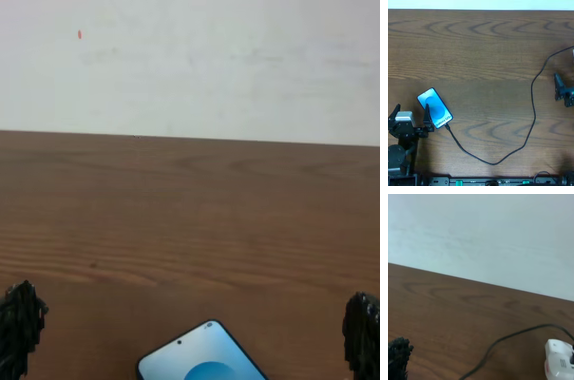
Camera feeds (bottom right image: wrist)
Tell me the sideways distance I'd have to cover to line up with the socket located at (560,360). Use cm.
Right by 14.3 centimeters
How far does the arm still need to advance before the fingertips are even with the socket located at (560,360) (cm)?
16.0 centimeters
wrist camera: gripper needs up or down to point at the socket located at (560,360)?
Down
